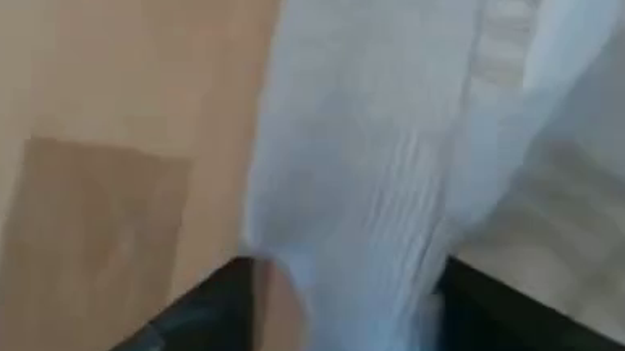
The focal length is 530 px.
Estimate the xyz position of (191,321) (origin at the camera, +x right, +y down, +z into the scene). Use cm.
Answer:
(-1.7, 2.0, 7.2)

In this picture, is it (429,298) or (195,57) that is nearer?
(429,298)

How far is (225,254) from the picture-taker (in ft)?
0.437

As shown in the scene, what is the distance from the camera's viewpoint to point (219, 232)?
0.441 ft

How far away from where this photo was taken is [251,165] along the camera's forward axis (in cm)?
13.8

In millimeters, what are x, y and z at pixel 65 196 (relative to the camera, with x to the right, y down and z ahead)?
(-63, 5, 130)

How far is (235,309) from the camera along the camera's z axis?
0.279ft

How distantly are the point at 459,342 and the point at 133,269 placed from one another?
8.1 cm

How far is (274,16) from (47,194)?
77 millimetres

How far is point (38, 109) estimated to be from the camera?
0.134 metres

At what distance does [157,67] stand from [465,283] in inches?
3.85

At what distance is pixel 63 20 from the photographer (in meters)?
0.140

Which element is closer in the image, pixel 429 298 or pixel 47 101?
pixel 429 298

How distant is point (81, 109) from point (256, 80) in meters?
0.047

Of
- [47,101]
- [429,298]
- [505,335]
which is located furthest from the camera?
[47,101]

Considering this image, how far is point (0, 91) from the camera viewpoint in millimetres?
133

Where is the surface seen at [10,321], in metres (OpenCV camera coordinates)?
(-0.073, 0.035, 0.122)

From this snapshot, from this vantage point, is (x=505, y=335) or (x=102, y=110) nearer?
(x=505, y=335)

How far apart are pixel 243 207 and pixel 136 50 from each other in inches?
2.05

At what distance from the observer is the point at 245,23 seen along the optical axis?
148 mm

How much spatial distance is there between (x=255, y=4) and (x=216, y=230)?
0.065 m

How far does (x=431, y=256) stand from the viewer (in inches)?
4.42

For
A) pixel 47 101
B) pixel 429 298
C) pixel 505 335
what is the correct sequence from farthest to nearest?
1. pixel 47 101
2. pixel 429 298
3. pixel 505 335
